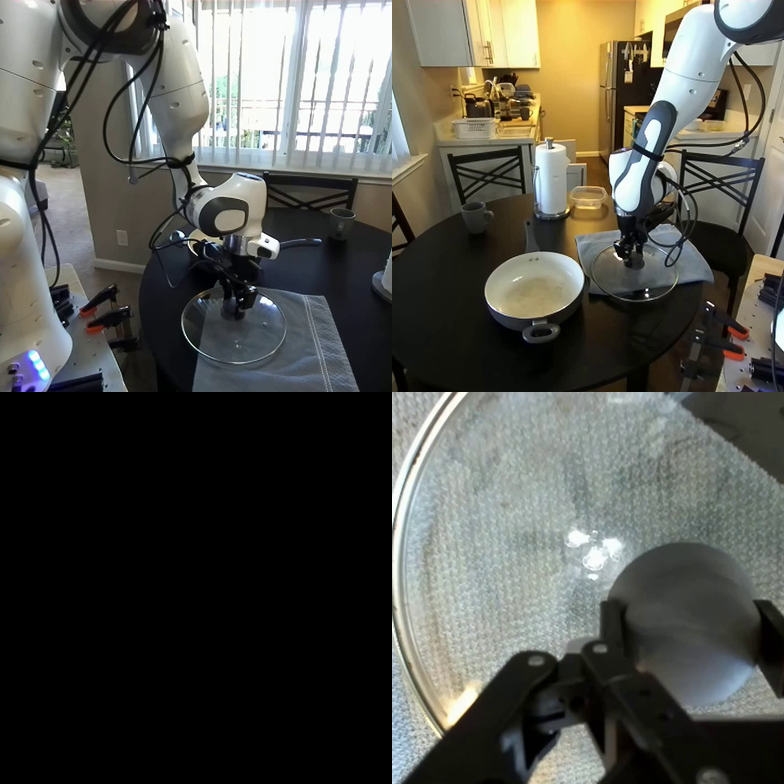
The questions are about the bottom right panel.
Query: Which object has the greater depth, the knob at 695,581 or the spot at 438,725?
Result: the spot at 438,725
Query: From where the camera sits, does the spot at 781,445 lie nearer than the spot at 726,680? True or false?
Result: false
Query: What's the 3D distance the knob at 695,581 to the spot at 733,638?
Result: 2.4 cm
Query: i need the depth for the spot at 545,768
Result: 24.4 cm
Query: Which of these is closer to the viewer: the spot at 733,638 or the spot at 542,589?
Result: the spot at 733,638
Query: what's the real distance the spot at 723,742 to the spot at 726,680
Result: 6.1 cm
